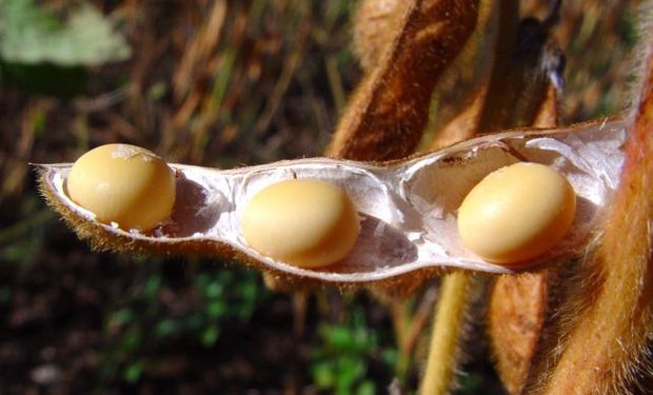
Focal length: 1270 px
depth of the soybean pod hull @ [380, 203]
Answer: Maybe 94 millimeters.
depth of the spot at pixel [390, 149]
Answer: Maybe 102 millimeters.
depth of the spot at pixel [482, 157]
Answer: Maybe 90 millimeters.
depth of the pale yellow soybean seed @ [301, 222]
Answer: Maybe 85 millimeters.
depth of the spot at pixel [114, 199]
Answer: Maybe 86 millimeters.
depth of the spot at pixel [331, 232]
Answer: Maybe 85 millimeters.
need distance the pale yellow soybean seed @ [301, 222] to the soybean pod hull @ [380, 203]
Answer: Straight line: 11 millimeters.
